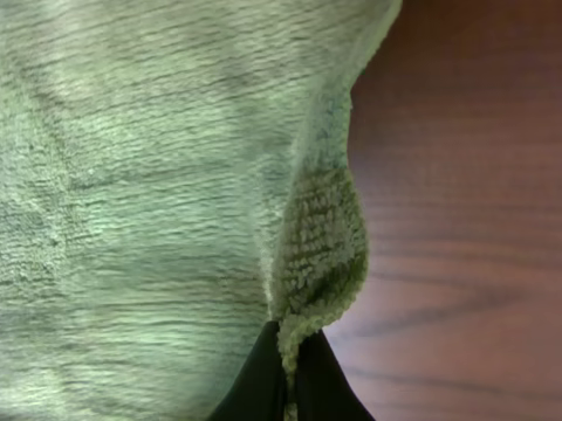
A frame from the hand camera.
depth of pixel (283, 338) - 80 mm
pixel (322, 55) depth from viewpoint - 137 mm
proximity winner pixel (79, 295) vs pixel (9, 85) - Pixel (9, 85)
camera range to pixel (38, 157) - 168 mm
pixel (57, 339) depth value - 202 mm
pixel (148, 282) distance from lens - 184 mm
